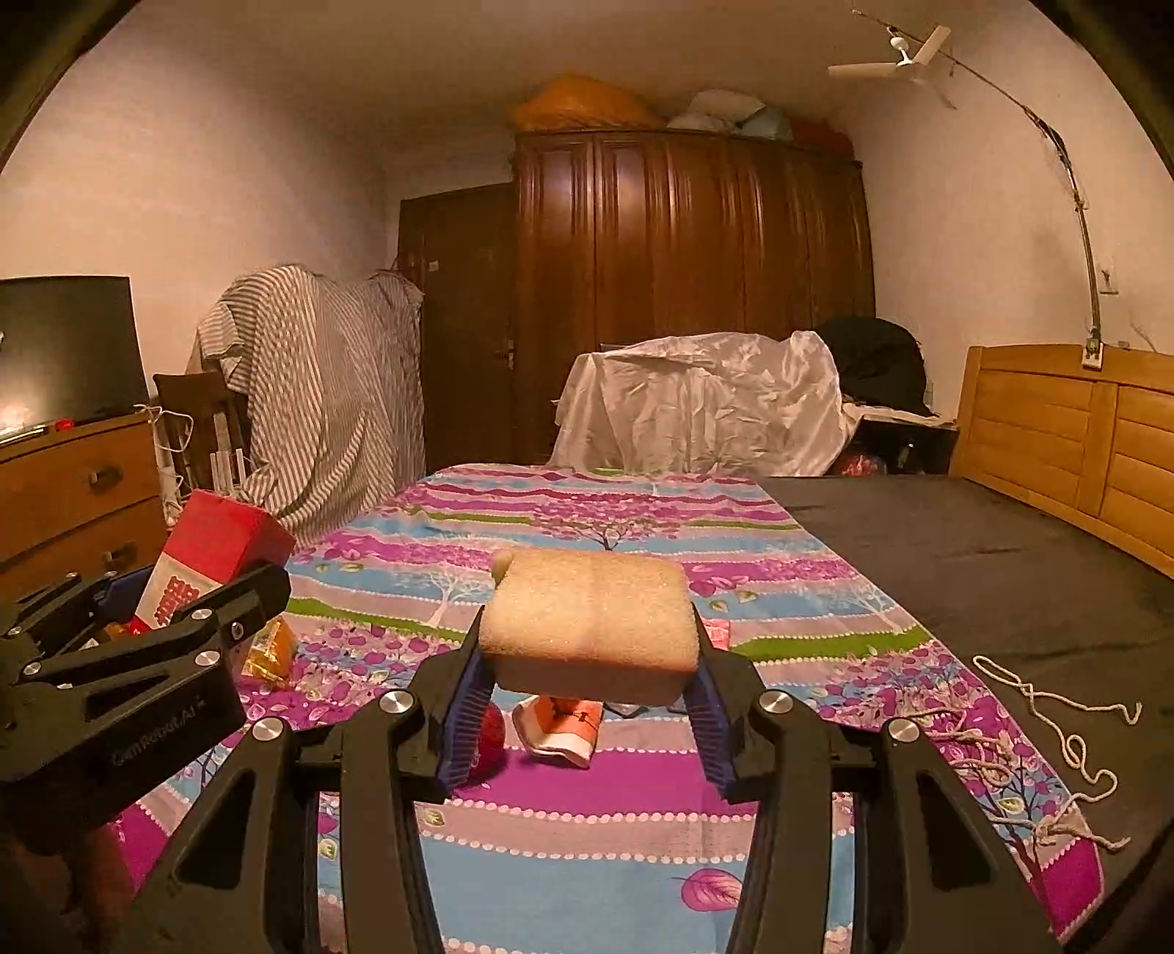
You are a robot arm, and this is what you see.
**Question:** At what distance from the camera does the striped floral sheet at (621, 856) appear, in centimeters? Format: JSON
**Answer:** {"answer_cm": 20.4}

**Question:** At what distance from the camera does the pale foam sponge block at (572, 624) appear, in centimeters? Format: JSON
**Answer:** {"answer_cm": 9.8}

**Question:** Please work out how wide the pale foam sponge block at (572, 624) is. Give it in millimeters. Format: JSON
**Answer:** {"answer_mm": 49}

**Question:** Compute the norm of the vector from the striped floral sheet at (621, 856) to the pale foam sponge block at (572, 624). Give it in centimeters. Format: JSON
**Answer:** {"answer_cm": 20.7}

